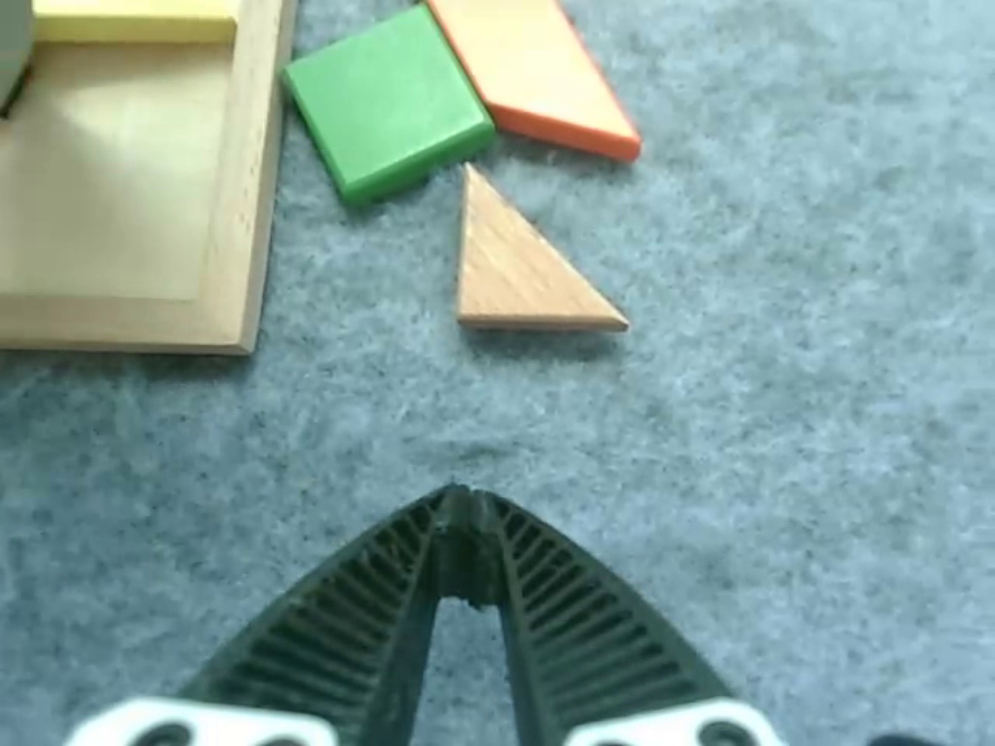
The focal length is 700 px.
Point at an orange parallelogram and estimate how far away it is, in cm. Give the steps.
Position in the image: (537, 78)
Edge pixels: (488, 106), (583, 48)
Size in pixels = √((583 − 488)² + (106 − 48)²) = 111 px
Actual size ≈ 2.5 cm
Depth = focal length × actual size / size in pixels = 700 × 2.5 / 111 = 15.8 cm
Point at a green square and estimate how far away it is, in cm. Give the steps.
Position in the image: (392, 109)
Edge pixels: (316, 140), (461, 71)
Size in pixels = √((461 − 316)² + (140 − 71)²) = 161 px
Actual size ≈ 3.5 cm
Depth = focal length × actual size / size in pixels = 700 × 3.5 / 161 = 15.2 cm
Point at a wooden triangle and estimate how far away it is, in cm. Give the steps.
Position in the image: (520, 283)
Edge pixels: (469, 326), (549, 244)
Size in pixels = √((549 − 469)² + (326 − 244)²) = 115 px
Actual size ≈ 2.4 cm
Depth = focal length × actual size / size in pixels = 700 × 2.4 / 115 = 14.6 cm
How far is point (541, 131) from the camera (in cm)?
15.5
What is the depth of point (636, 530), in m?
0.143
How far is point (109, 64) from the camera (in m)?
0.163
